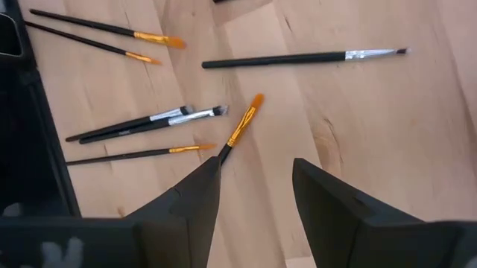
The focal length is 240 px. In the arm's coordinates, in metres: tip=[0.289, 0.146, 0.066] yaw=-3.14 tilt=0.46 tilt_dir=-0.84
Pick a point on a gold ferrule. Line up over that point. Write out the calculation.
Gold ferrule: at (249, 115)
Going straight down, the gripper lands at: (283, 158)
Error right in the image: about -0.025 m
Error up in the image: about 0.032 m
Image right, in the arm's axes = (cos(yaw), sin(yaw)) = (cos(-3.14), sin(-3.14)) = (-1.000, -0.002)
Image up, in the arm's axes = (-sin(yaw), cos(yaw)) = (0.002, -1.000)
Move = error right * image right + error up * image up = -0.025 * (-1.000, -0.002) + 0.032 * (0.002, -1.000) = (0.025, -0.032) m
New position = tip + move = (0.289, 0.146) + (0.025, -0.032) = (0.314, 0.114) m
Length of the move = sqrt(0.025^2 + (-0.032)^2) = 0.041 m
Lined up already (within 0.02 m)? 0.041 >= 0.02, so no
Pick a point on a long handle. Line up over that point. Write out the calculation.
Long handle: at (326, 56)
Going straight down, the gripper lands at: (283, 158)
Error right in the image: about 0.031 m
Error up in the image: about 0.071 m
Image right, in the arm's axes = (cos(yaw), sin(yaw)) = (cos(-3.14), sin(-3.14)) = (-1.000, -0.002)
Image up, in the arm's axes = (-sin(yaw), cos(yaw)) = (0.002, -1.000)
Move = error right * image right + error up * image up = 0.031 * (-1.000, -0.002) + 0.071 * (0.002, -1.000) = (-0.031, -0.071) m
New position = tip + move = (0.289, 0.146) + (-0.031, -0.071) = (0.258, 0.075) m
Length of the move = sqrt((-0.031)^2 + (-0.071)^2) = 0.077 m
Lined up already (within 0.02 m)? 0.077 >= 0.02, so no
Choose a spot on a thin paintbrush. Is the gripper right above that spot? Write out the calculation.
Thin paintbrush: at (174, 42)
Going straight down, the gripper lands at: (283, 158)
Error right in the image: about -0.088 m
Error up in the image: about 0.093 m
Image right, in the arm's axes = (cos(yaw), sin(yaw)) = (cos(-3.14), sin(-3.14)) = (-1.000, -0.002)
Image up, in the arm's axes = (-sin(yaw), cos(yaw)) = (0.002, -1.000)
Move = error right * image right + error up * image up = -0.088 * (-1.000, -0.002) + 0.093 * (0.002, -1.000) = (0.088, -0.093) m
New position = tip + move = (0.289, 0.146) + (0.088, -0.093) = (0.377, 0.053) m
Length of the move = sqrt(0.088^2 + (-0.093)^2) = 0.128 m
Lined up (within 0.02 m)? 0.128 >= 0.02, so no
